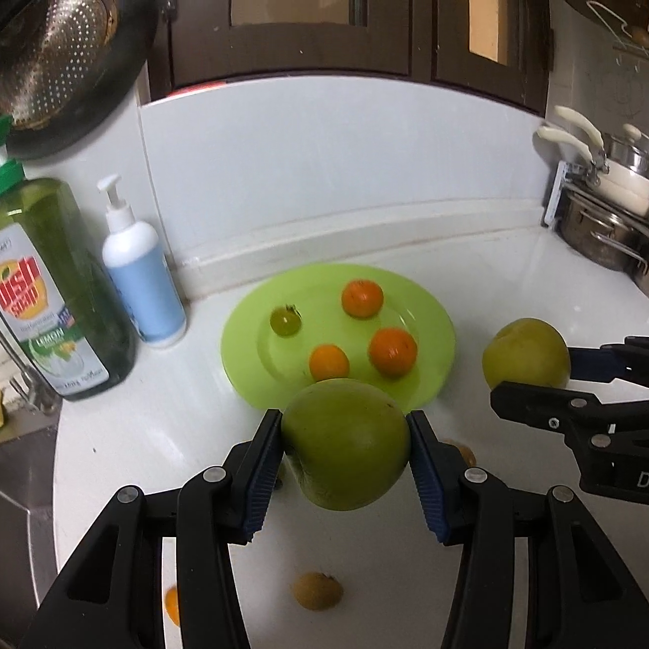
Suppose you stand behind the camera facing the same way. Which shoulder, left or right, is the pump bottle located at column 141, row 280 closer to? left
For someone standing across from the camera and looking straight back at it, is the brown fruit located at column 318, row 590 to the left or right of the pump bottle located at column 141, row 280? left
